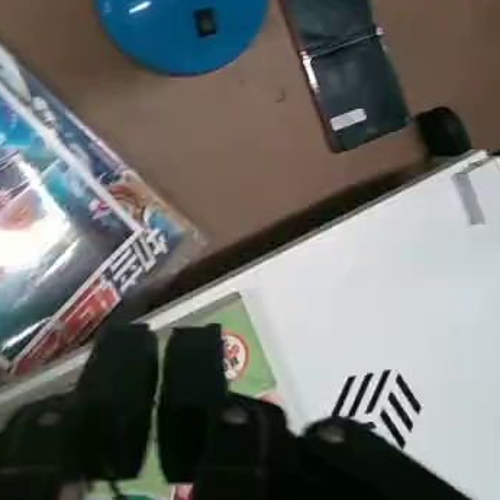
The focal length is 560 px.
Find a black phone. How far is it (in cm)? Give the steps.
Position in the image: (335, 34)
Opposite edges: (300, 58), (380, 30)
Size in the image = √((380 − 300)² + (58 − 30)²) = 85 px
Real size ≈ 7.5 cm
Depth = focal length × real size ÷ size in the image = 560 × 7.5 ÷ 85 = 49.4 cm
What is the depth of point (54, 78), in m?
0.430
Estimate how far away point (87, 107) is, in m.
0.436
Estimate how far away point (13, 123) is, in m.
0.414
